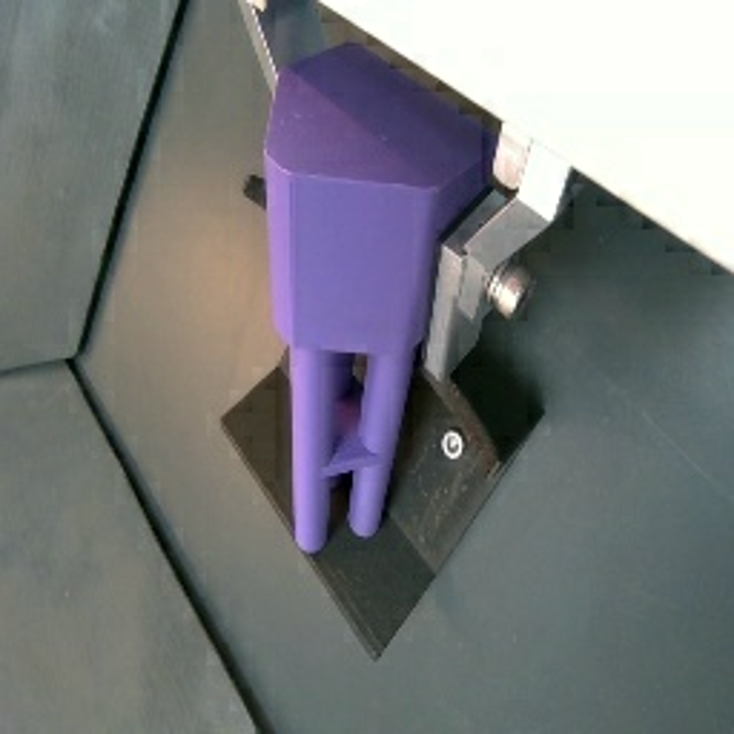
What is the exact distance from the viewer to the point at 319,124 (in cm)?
10.3

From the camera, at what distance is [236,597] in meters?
0.293

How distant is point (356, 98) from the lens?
110mm

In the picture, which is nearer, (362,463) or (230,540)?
(362,463)

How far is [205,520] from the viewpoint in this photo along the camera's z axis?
1.002 ft

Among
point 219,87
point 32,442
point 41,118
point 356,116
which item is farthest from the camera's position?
point 32,442

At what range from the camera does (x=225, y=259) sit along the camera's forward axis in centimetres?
28.1

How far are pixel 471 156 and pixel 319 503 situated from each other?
12.3 cm

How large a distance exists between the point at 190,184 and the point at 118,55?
0.077 m

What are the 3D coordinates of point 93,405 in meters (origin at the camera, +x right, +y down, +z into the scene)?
(-0.221, 0.024, 0.369)

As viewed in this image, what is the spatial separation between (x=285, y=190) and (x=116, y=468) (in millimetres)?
310

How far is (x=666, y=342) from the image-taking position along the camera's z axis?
0.545 feet

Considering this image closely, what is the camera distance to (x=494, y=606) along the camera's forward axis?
0.673 ft

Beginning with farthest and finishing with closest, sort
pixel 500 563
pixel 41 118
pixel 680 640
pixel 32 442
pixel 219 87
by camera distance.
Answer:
pixel 32 442 → pixel 41 118 → pixel 219 87 → pixel 500 563 → pixel 680 640

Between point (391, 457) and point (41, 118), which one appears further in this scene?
point (41, 118)

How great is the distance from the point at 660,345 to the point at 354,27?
0.587 feet

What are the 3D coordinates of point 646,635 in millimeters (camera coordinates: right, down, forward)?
(114, 79, 175)

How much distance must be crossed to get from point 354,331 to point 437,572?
0.410 ft

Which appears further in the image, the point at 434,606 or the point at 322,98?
the point at 434,606

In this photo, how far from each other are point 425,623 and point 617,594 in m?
0.088

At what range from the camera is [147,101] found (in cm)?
30.1

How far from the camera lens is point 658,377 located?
16.8cm

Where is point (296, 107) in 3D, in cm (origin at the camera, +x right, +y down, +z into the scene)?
(-1.5, -4.6, 10.6)
